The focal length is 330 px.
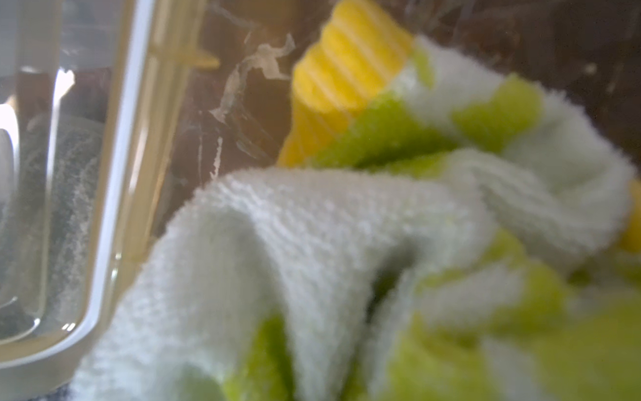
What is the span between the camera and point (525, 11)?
74 mm

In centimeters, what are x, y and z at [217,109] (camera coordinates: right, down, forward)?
(-3.9, -3.2, 11.7)

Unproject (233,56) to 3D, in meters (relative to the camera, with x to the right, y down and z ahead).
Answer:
(-0.030, -0.046, 0.107)

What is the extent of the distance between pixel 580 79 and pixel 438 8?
3.3cm

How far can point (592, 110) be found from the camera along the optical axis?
2.97 inches

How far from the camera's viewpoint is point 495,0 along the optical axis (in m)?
0.075

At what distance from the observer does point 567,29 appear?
0.237ft

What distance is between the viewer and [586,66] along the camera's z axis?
0.240ft

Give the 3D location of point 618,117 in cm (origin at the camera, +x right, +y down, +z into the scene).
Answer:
(6.1, -1.6, 7.4)

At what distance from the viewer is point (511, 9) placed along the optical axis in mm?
74

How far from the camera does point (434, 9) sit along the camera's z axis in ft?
0.263

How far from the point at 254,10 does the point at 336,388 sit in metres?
0.098

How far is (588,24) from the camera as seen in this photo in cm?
7.1

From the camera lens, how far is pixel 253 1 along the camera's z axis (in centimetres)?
9.8
